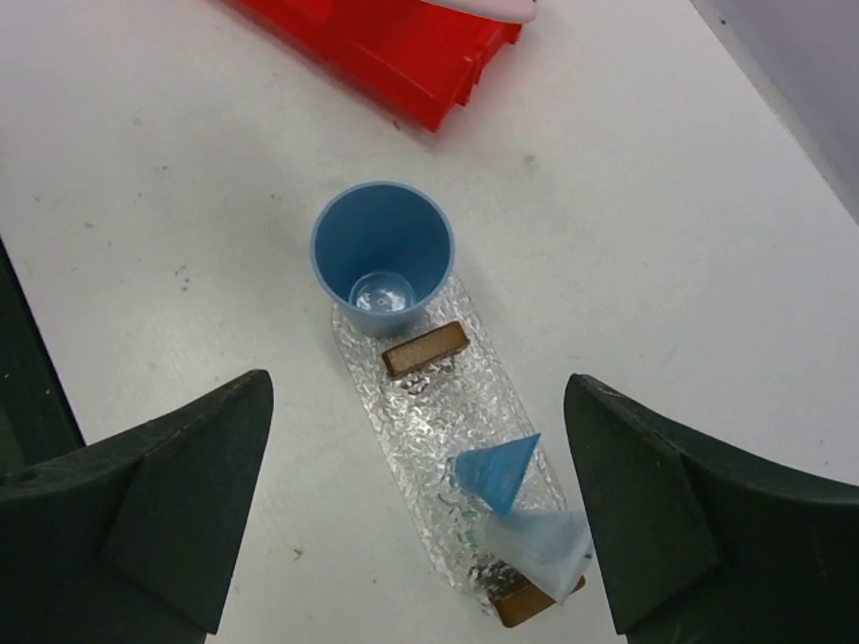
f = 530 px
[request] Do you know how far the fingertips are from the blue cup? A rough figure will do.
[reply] about 26 centimeters
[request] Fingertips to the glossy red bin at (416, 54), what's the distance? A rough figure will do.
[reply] about 45 centimeters
